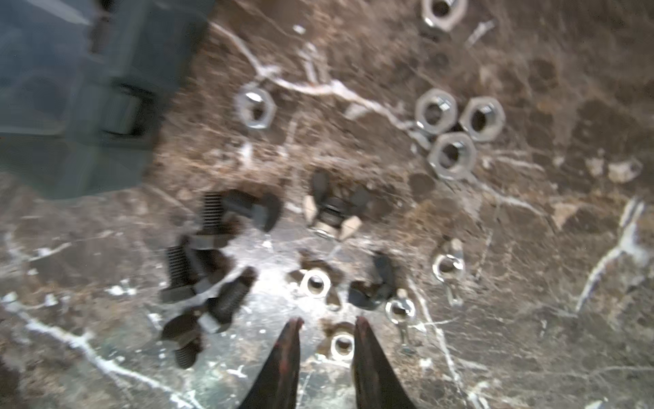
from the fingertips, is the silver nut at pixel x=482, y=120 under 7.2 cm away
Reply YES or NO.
NO.
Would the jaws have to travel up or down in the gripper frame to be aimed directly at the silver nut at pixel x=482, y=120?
Up.
